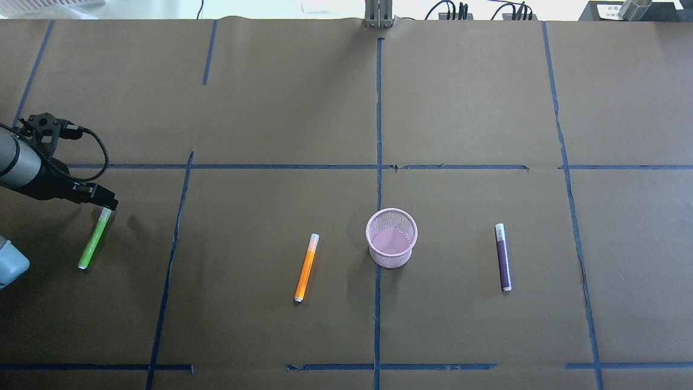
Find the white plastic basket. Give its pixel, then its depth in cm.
(24, 5), 112.9 cm
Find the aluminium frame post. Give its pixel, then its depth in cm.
(379, 13), 98.8 cm
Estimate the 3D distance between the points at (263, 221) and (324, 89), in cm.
34.1
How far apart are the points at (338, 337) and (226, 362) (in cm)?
20.3
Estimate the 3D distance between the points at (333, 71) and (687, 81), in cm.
82.3
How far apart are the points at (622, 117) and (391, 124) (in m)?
0.517
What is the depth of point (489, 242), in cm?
84.3
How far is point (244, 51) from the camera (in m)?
1.005
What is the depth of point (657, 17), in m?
1.094
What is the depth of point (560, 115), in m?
0.946
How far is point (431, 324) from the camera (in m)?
0.786
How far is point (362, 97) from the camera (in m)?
0.964
